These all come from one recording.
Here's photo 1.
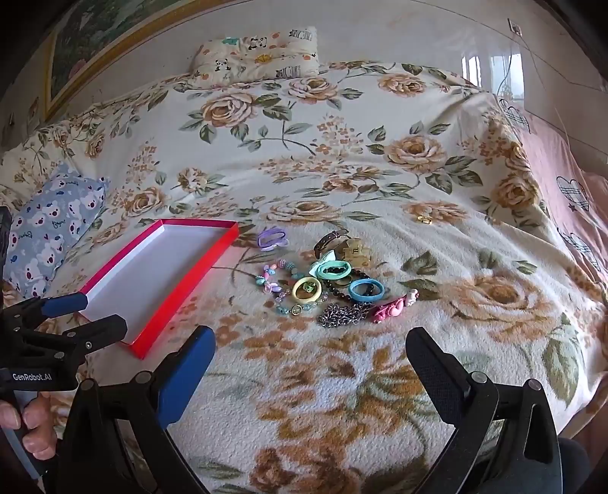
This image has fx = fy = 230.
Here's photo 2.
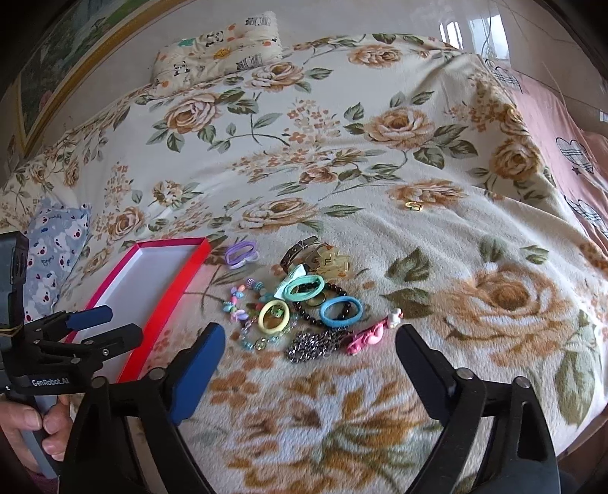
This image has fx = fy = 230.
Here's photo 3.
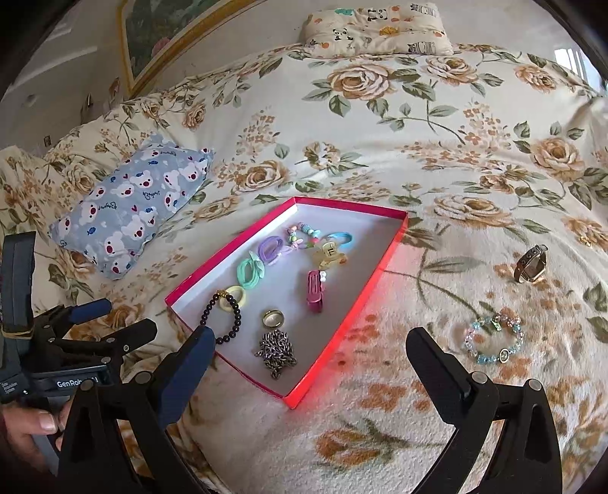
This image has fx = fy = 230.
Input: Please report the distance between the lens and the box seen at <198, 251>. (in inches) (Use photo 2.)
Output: Approx. 13.7 inches
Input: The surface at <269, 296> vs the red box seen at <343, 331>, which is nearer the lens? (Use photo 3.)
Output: The red box seen at <343, 331>
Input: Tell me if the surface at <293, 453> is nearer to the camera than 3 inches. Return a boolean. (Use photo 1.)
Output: False
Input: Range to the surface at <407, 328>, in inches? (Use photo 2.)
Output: Approx. 3.9 inches
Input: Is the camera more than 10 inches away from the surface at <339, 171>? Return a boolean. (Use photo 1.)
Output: True
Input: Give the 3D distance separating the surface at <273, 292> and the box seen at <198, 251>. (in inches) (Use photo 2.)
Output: Approx. 6.4 inches
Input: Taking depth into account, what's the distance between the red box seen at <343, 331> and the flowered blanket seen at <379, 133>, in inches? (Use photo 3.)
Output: Approx. 20.5 inches
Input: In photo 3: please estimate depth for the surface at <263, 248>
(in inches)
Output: Approx. 12.6 inches
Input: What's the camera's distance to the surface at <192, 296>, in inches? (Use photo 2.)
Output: Approx. 11.9 inches
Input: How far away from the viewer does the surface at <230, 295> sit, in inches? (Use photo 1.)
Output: Approx. 11.3 inches
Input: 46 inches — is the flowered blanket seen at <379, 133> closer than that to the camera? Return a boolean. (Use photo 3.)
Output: True
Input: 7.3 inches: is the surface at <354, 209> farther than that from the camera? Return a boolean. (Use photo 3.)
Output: True
